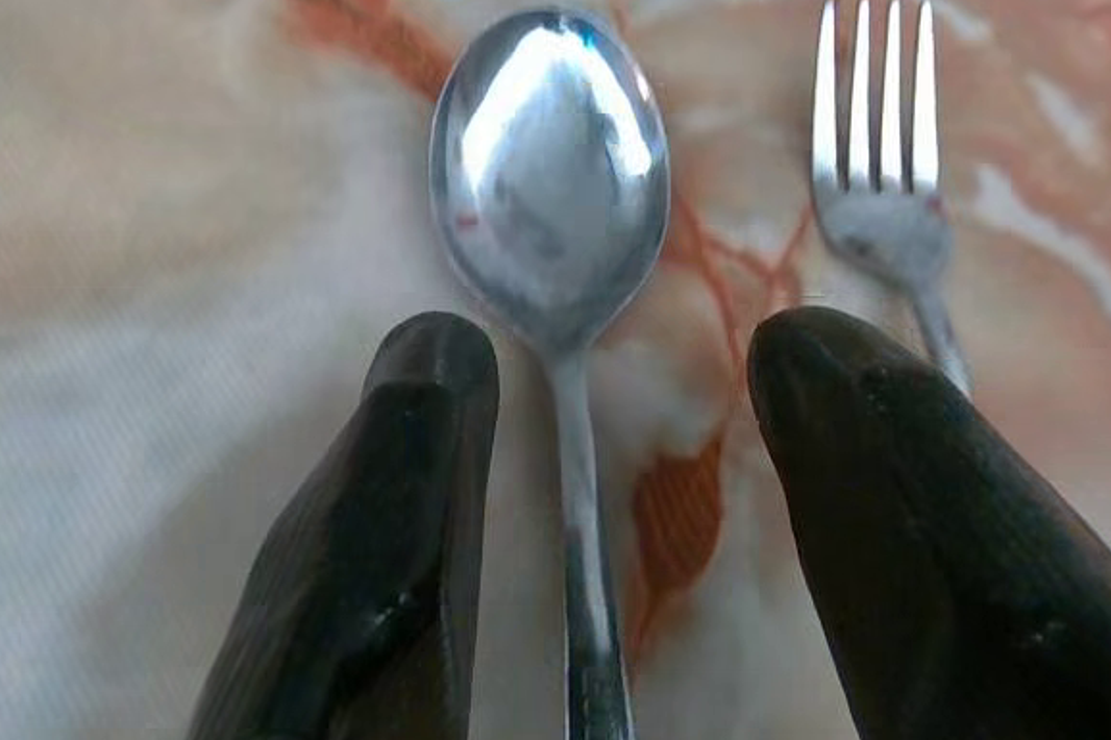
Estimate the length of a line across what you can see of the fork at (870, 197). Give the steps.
Physical span ≈ 2.4 cm
Edge pixels: (813, 203), (937, 191)
Span in the image = √((937 - 813)² + (203 - 191)²) = 125 px
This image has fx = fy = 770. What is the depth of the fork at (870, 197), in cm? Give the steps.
Distance from the camera = focal length × physical span / span in the image = 770 × 2.4 / 125 = 14.8 cm
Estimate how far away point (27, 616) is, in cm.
9.9
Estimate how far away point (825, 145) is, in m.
0.145
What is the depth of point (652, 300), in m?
0.132
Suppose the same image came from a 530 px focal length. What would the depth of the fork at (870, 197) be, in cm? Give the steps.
Distance from the camera = focal length × physical span / span in the image = 530 × 2.4 / 125 = 10.2 cm
